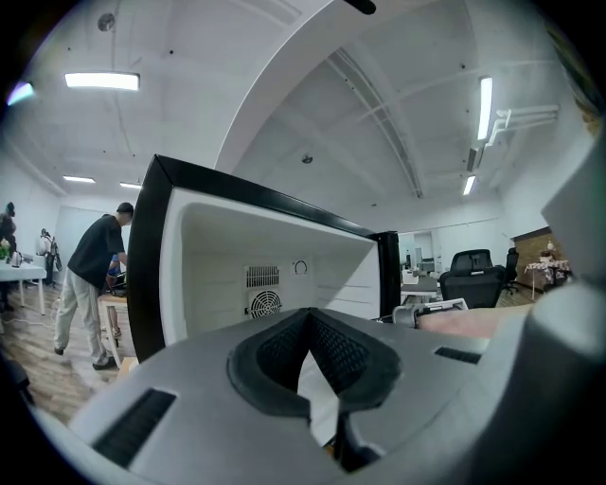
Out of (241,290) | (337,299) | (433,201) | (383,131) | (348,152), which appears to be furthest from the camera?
(433,201)

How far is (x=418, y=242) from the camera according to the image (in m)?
4.503

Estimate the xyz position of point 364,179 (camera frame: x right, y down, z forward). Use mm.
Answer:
(1652, -1686, 3596)

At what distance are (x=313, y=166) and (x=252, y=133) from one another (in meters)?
2.455

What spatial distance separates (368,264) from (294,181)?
3.737 metres

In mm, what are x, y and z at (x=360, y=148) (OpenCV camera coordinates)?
(1173, -1933, 2572)

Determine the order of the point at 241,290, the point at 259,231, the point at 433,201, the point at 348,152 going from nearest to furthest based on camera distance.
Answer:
the point at 259,231
the point at 241,290
the point at 348,152
the point at 433,201

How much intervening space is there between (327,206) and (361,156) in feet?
7.733

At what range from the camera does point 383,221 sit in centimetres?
475.2

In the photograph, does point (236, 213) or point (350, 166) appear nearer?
point (236, 213)

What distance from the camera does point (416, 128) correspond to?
1808 millimetres

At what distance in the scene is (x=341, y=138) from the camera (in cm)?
238.0

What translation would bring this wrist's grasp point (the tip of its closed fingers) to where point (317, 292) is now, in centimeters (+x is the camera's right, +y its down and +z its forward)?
(3.4, 10.9, 32.1)

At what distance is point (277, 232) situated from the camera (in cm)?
17.6

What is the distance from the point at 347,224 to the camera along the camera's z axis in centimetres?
23.2

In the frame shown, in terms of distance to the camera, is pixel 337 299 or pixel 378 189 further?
pixel 378 189

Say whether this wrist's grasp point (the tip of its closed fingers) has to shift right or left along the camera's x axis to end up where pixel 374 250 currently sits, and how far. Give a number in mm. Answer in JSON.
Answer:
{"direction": "right", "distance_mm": 165}

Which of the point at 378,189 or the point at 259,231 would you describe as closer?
the point at 259,231

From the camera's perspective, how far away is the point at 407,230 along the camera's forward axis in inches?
173.24

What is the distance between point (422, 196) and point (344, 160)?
3.495 metres

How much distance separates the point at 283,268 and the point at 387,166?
3897 mm

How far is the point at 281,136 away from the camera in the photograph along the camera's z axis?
2330mm

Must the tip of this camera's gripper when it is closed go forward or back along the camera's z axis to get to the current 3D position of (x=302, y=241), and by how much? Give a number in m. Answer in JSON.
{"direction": "forward", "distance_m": 0.123}

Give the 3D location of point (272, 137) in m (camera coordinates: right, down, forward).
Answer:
(-0.603, -1.948, 2.333)

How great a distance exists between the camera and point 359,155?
109.91 inches

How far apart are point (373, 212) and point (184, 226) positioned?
220.76 inches

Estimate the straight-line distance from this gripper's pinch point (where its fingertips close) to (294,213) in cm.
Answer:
9.2
